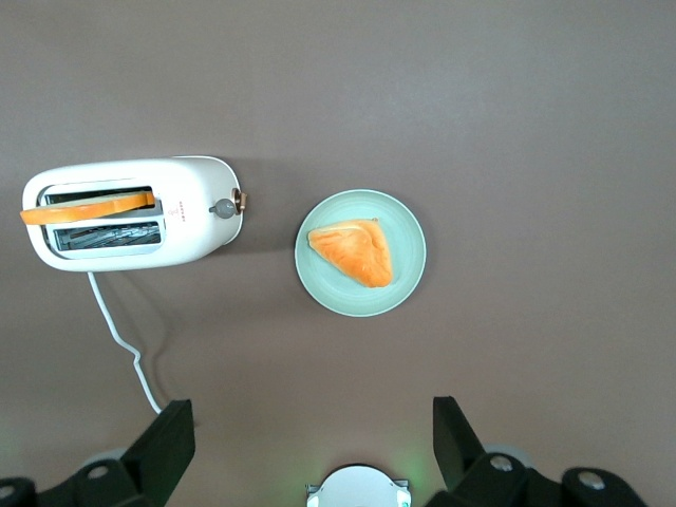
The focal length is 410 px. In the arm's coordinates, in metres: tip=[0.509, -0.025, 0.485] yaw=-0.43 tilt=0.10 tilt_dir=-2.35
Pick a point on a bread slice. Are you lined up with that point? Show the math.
Bread slice: at (353, 245)
Going straight down, the gripper lands at: (348, 219)
Error right in the picture ≈ 0.007 m
Error up in the picture ≈ -0.033 m
Picture right, in the arm's axes = (cos(yaw), sin(yaw)) = (cos(-0.43), sin(-0.43)) = (0.909, -0.417)
Picture up, in the arm's axes = (-sin(yaw), cos(yaw)) = (0.417, 0.909)
Move = error right × picture right + error up × picture up = 0.007 × (0.909, -0.417) + (-0.033) × (0.417, 0.909) = (-0.007, -0.033) m
New position = tip + move = (0.509, -0.025) + (-0.007, -0.033) = (0.502, -0.058) m
Length of the move = √((-0.007)² + (-0.033)²) = 0.034 m
Lined up (within 0.02 m)? 0.034 ≥ 0.02, so no
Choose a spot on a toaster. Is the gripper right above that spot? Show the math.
Toaster: at (191, 216)
Going straight down, the gripper lands at: (348, 219)
Error right in the picture ≈ -0.177 m
Error up in the picture ≈ 0.028 m
Picture right, in the arm's axes = (cos(yaw), sin(yaw)) = (cos(-0.43), sin(-0.43)) = (0.909, -0.417)
Picture up, in the arm's axes = (-sin(yaw), cos(yaw)) = (0.417, 0.909)
Move = error right × picture right + error up × picture up = -0.177 × (0.909, -0.417) + 0.028 × (0.417, 0.909) = (-0.149, 0.099) m
New position = tip + move = (0.509, -0.025) + (-0.149, 0.099) = (0.360, 0.074) m
Length of the move = √((-0.149)² + 0.099²) = 0.179 m
Lined up (within 0.02 m)? 0.179 ≥ 0.02, so no
